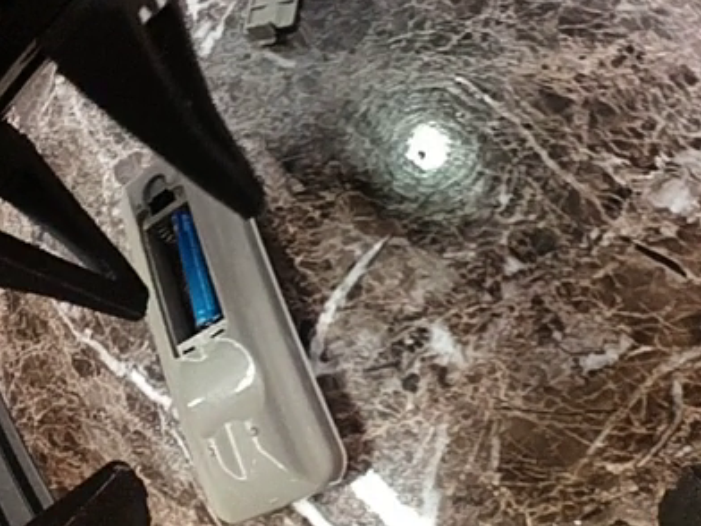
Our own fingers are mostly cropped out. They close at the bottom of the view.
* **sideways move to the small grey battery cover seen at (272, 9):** left: 6 centimetres
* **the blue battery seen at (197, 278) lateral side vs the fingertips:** left
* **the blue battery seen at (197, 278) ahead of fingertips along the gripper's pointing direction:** 10 centimetres
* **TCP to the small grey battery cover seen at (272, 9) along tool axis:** 19 centimetres
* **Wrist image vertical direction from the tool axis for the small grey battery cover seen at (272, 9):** up
